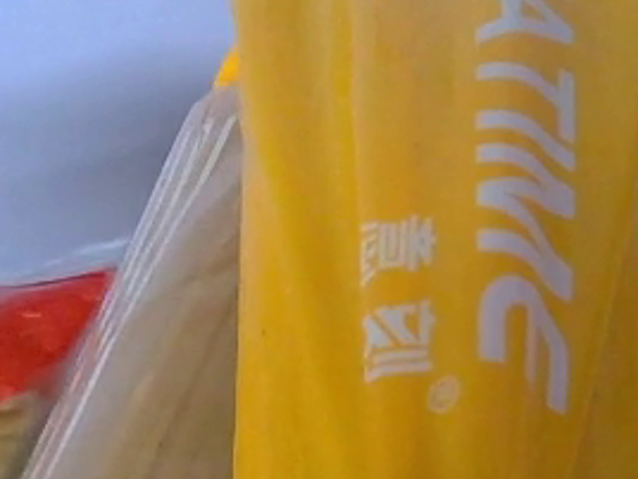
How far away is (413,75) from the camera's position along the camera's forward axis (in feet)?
0.383

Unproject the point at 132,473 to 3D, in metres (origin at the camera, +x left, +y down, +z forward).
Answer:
(0.030, 0.038, 0.153)

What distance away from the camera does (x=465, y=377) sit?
0.092 m

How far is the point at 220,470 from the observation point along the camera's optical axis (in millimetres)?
153

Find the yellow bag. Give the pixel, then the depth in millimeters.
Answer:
[429, 272], 99 millimeters

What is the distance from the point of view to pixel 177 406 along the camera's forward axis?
6.26 inches

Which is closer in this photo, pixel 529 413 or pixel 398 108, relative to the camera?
pixel 529 413

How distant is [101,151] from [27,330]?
30.8 cm

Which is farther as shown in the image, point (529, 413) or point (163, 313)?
point (163, 313)

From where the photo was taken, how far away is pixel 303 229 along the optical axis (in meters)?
0.116

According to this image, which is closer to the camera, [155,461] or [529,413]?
[529,413]

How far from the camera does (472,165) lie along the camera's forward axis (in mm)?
105

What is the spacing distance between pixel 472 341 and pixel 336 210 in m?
0.029

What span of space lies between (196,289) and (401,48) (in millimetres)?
70

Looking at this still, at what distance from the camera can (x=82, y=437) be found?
159 mm

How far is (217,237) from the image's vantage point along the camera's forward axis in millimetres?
179

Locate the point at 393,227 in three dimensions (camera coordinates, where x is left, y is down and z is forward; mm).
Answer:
(-8, -1, 104)
